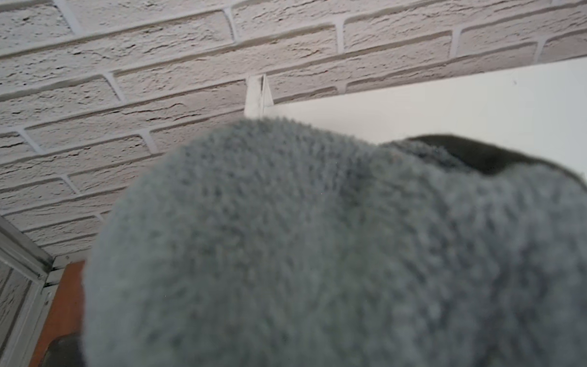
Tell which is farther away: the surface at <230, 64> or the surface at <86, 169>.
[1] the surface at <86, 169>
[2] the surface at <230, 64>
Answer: [1]
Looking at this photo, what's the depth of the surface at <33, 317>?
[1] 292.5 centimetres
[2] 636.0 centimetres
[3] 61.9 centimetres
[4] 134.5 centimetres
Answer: [3]
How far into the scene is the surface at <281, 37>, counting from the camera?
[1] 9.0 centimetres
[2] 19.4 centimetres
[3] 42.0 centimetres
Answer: [3]
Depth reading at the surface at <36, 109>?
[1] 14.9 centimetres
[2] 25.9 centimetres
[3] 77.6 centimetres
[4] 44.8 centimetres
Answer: [4]
